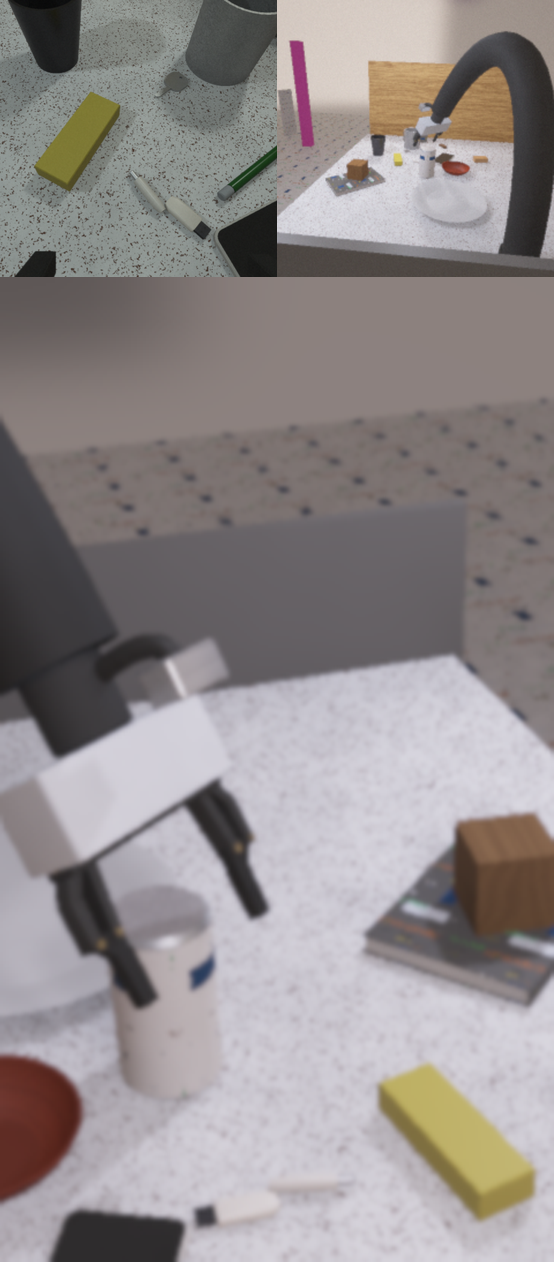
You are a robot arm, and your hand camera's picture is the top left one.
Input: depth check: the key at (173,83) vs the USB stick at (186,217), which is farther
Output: The key lies farther out.
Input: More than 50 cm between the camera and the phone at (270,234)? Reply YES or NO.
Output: NO
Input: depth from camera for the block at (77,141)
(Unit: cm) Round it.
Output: Somewhere near 28 cm.
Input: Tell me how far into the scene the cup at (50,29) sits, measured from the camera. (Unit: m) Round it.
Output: Around 0.28 m.
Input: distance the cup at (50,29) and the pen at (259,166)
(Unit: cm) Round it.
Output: Somewhere around 26 cm.
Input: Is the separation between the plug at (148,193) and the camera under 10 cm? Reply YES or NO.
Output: NO
